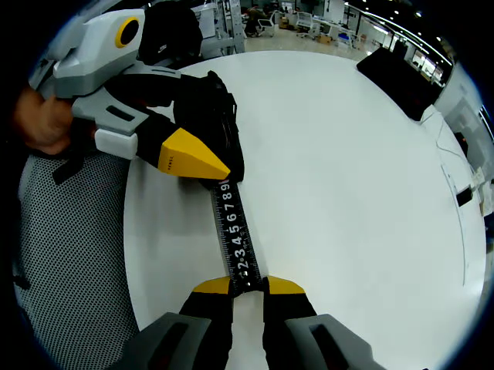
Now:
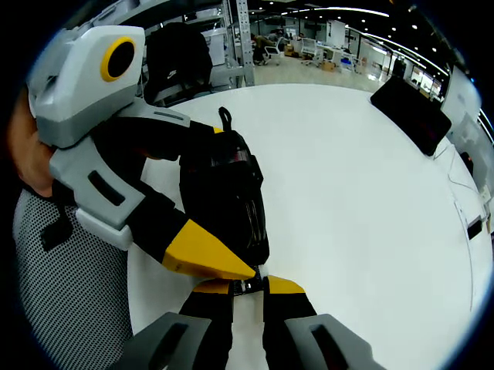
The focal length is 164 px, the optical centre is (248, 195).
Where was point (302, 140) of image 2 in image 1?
[283, 94]
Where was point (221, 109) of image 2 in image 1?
[209, 72]
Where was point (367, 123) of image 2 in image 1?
[350, 85]
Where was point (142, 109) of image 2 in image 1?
[141, 68]
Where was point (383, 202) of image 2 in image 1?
[360, 145]
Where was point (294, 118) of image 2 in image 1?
[277, 77]
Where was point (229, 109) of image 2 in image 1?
[218, 73]
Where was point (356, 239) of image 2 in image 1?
[332, 171]
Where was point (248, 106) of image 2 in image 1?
[236, 69]
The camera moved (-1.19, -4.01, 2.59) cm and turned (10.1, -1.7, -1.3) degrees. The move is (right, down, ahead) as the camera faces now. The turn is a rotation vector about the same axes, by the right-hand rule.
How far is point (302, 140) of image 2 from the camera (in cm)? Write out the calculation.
Match in image 1: (283, 94)
Lens distortion: too large to triangulate
Depth by eye ≈ 21.5 cm
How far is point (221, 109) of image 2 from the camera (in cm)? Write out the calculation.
Match in image 1: (209, 72)
Lens distortion: too large to triangulate
Depth by eye ≈ 28.6 cm
